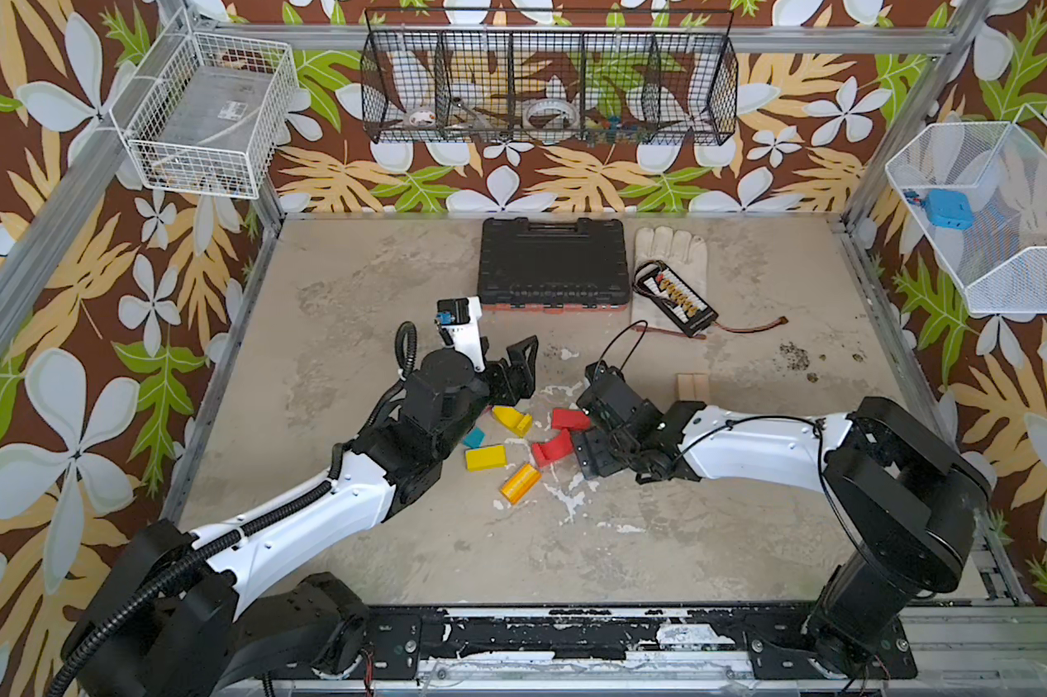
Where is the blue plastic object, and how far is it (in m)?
(946, 208), 0.875 m
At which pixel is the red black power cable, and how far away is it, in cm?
(782, 319), 107.1 cm
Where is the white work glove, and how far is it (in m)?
(686, 255), 1.149 m
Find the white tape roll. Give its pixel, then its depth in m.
(538, 111), 1.003 m
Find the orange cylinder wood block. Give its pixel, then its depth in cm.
(518, 486), 87.5 cm
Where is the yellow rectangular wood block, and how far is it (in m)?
(494, 457), 0.908 m
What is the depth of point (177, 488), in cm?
93.3
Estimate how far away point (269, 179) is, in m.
1.192
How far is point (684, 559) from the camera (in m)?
0.828
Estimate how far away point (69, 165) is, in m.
0.706
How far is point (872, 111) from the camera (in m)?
1.081
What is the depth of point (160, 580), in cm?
40.9
